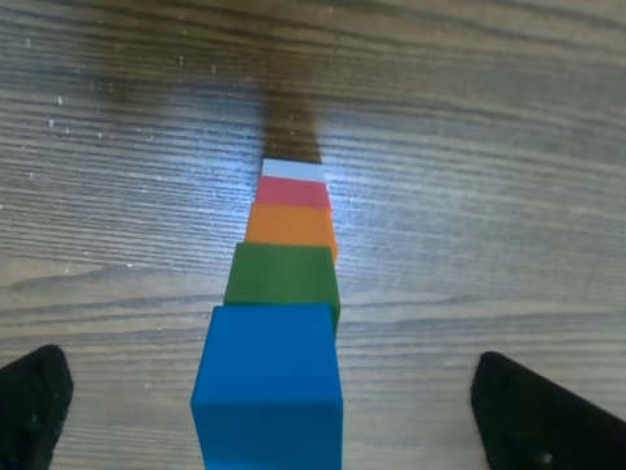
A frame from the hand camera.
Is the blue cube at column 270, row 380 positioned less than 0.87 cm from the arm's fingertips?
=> No.
